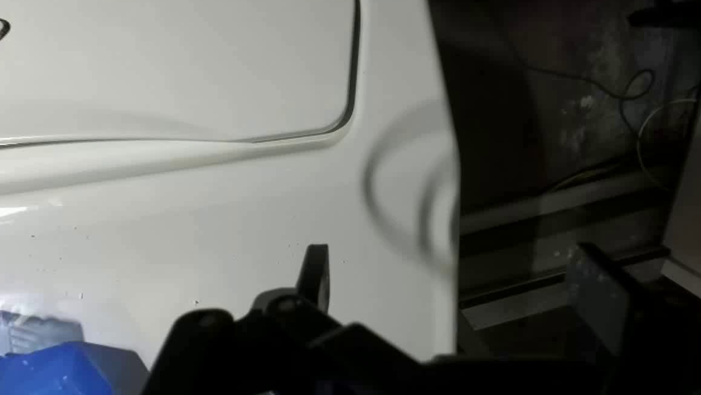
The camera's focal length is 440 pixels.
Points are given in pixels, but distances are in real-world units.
Q1. Distance from the spot at pixel column 503, row 340 to the spot at pixel column 387, row 245?
A1. 1.18 m or so.

Q2. Distance from the spot at pixel column 398, row 113 to the spot at pixel column 469, row 271?
A2. 1.04 m or so.

Q3. Distance from the spot at pixel column 526, row 323 to the spot at pixel column 543, row 325?
A3. 0.06 m or so.

Q4. What distance separates the spot at pixel column 543, row 325 from the camera?
A4. I'd estimate 1.37 m.

